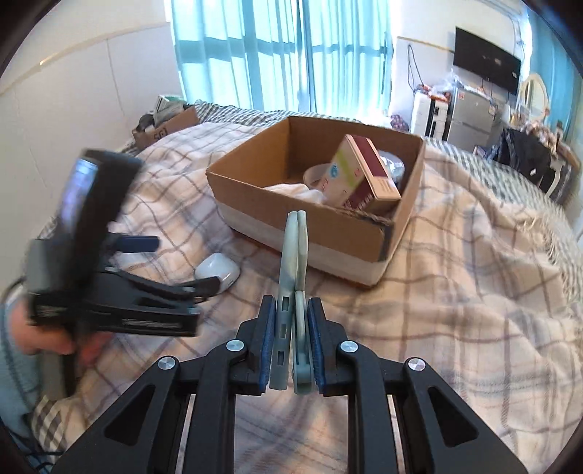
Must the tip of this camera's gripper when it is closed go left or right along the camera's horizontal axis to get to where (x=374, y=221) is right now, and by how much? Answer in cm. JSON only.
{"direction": "right", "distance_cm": 6.0}

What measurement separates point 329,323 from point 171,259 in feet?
0.78

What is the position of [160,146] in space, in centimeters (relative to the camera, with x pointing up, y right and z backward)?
(24.0, -31.9, -44.3)

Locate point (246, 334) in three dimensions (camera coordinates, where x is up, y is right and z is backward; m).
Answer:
(-0.037, -0.019, -0.087)

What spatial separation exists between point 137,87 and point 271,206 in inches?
35.35

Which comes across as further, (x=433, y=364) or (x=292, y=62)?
(x=292, y=62)

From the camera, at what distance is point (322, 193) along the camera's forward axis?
23.2 cm

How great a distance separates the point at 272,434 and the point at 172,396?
0.454 ft

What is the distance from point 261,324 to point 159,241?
20.3 centimetres

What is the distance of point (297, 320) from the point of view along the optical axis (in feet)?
0.33

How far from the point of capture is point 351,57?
160.2cm

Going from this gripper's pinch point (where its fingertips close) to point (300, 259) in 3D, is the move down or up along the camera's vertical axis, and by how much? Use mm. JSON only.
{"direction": "up", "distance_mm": 29}

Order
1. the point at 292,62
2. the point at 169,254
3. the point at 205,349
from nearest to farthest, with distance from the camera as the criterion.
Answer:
the point at 205,349 < the point at 169,254 < the point at 292,62

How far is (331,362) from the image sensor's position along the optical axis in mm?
70

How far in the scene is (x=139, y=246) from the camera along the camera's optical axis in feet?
0.66

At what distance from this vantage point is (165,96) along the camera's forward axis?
0.57 m

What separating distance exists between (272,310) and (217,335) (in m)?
0.14

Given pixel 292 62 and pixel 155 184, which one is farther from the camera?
pixel 292 62

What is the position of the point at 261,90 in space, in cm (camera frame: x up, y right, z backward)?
(117.3, -22.7, -141.6)

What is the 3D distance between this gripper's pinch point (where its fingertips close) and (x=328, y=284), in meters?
0.12

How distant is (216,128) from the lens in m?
0.55

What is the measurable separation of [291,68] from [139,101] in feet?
5.43

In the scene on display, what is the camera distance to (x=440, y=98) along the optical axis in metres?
1.21

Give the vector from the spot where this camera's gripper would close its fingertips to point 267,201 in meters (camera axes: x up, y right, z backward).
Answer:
(0.076, -0.024, -0.077)

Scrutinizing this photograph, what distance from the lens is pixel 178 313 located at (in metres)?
0.12

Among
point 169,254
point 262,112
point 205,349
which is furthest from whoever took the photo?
point 262,112
